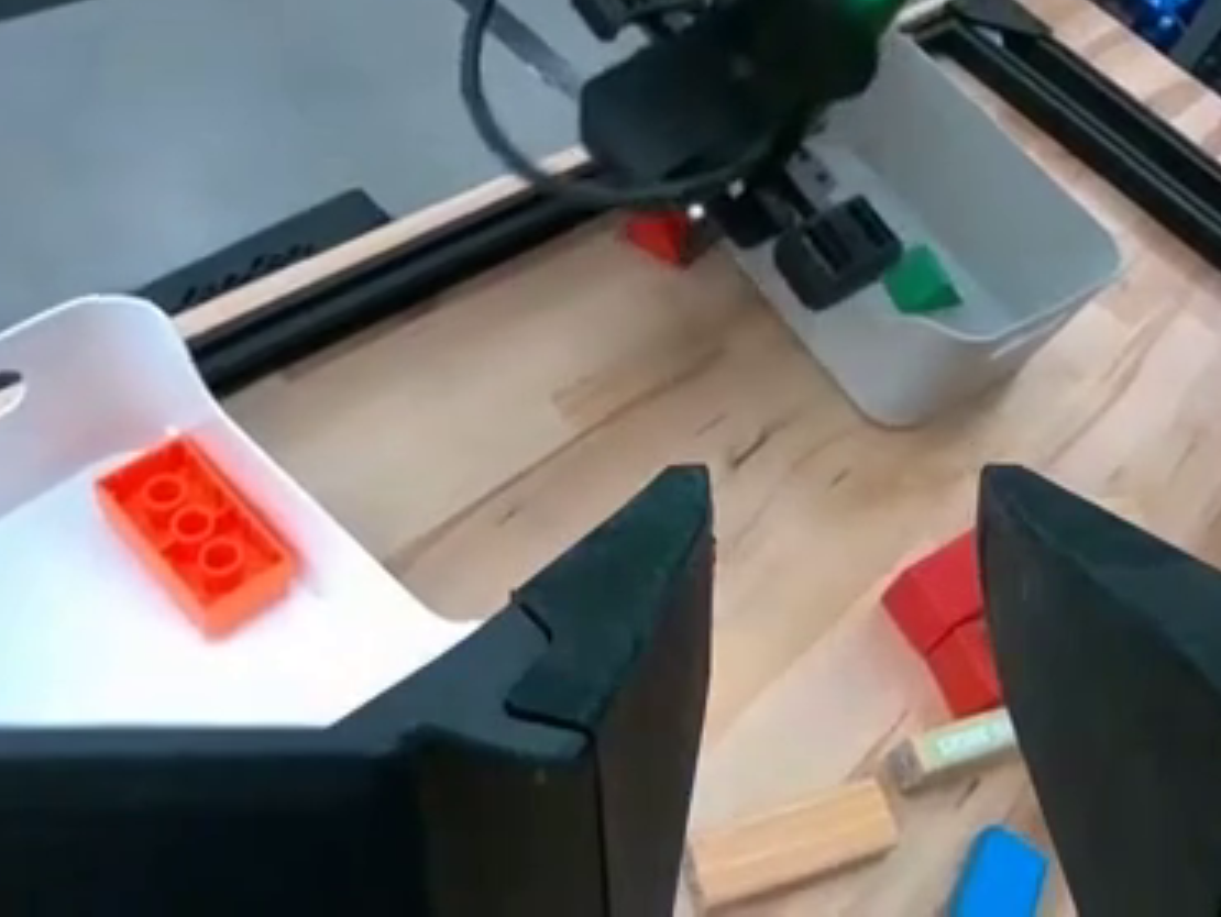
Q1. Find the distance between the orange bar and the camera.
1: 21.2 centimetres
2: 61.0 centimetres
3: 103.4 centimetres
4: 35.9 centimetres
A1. 4

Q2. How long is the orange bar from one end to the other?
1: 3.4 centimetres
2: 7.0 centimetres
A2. 2

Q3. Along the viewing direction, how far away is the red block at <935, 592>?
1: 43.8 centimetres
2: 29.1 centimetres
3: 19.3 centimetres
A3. 1

